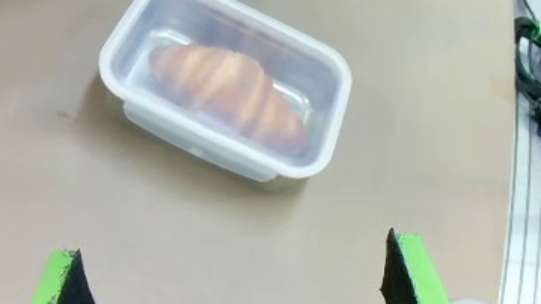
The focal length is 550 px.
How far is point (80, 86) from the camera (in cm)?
45.0
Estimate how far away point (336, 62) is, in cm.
46.1
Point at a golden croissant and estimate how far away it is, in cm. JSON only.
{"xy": [226, 86], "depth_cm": 44.2}
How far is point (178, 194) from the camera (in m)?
0.43
